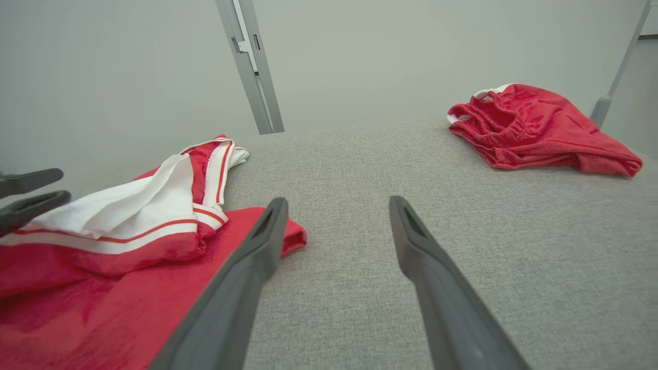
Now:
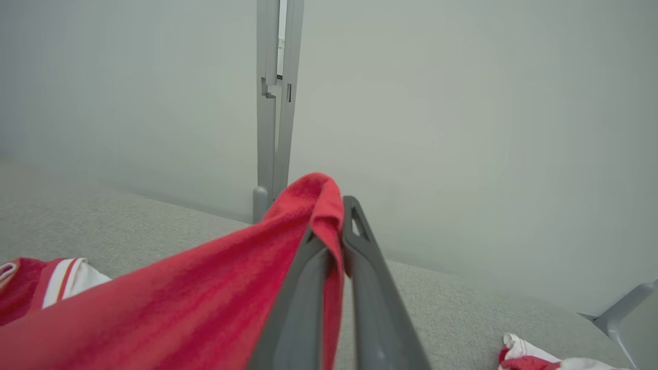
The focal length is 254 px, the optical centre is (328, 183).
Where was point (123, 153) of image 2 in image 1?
[144, 151]
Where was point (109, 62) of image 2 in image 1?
[109, 74]
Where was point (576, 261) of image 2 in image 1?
hidden
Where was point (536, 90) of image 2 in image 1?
out of view
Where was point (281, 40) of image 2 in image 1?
[235, 0]
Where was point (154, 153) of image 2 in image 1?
[170, 141]
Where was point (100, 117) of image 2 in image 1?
[116, 127]
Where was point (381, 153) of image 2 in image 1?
[346, 64]
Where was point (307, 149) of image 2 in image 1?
[288, 84]
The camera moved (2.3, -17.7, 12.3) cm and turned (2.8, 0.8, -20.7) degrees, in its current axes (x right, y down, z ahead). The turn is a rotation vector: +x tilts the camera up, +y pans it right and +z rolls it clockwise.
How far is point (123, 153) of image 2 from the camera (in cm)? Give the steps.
In image 1: (144, 151)
Lens distortion: small
Without the rotation = (144, 151) rotated by (-2.8, -0.8, 20.7) degrees = (162, 100)
Disparity in y = 100 - 153 = -53 px
Pixels from centre = 100 - 183 = -83 px
Depth = (focal length * move down - pixels from centre * move ahead) / disparity = (254 * (-17.7) - (-83) * 12.3) / (-53) = (-4495.8 - (-1020.9)) / (-53) = -3474.9 / (-53) = 65.6 cm
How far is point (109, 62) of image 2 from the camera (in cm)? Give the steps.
In image 1: (109, 74)
Lens distortion: too large to triangulate
Estimated depth ≈ 52.9 cm
